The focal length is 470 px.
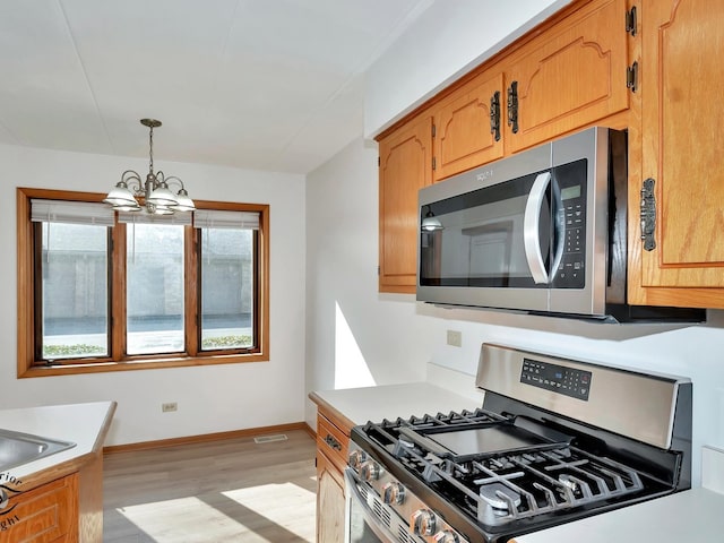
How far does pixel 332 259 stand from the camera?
3.98 m

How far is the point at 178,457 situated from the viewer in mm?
3875

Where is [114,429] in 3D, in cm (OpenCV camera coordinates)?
(-211, 135, 399)

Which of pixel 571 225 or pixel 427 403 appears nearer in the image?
pixel 571 225

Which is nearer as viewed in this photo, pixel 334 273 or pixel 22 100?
pixel 22 100

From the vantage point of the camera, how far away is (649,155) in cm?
101

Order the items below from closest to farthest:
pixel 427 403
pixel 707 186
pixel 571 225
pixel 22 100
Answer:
pixel 707 186 < pixel 571 225 < pixel 427 403 < pixel 22 100

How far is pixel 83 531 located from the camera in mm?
1724

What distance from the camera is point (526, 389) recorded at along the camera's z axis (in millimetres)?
1699

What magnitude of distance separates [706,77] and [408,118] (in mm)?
1262

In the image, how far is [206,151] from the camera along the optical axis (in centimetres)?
383

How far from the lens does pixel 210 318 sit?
4477 mm

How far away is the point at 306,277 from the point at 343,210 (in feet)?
3.78

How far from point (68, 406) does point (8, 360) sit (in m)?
2.10

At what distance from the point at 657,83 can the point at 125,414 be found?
4374 millimetres

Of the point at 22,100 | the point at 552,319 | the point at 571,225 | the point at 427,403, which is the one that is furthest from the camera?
the point at 22,100

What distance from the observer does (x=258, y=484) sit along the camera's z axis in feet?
11.1

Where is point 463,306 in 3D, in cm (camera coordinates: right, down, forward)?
(33, 11, 154)

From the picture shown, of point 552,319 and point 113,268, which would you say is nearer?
point 552,319

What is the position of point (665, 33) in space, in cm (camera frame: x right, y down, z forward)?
(63, -50, 97)

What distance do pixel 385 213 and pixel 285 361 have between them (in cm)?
276

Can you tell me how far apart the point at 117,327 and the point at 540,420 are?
12.2 ft

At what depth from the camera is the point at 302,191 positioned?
4684mm
